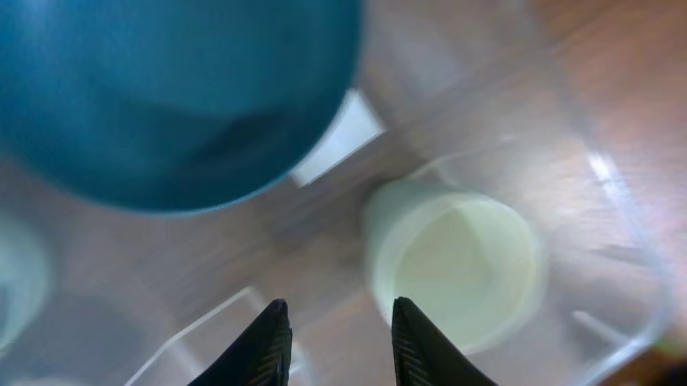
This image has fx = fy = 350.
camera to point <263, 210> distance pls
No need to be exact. ~26 centimeters
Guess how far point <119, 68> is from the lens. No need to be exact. ~22 centimeters
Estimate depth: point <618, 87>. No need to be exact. ~28 centimeters
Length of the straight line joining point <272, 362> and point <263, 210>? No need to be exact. ~19 centimeters
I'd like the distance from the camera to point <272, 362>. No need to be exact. ~7 centimeters
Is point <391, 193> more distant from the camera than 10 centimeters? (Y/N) Y
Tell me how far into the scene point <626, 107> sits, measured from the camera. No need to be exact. ~28 centimeters
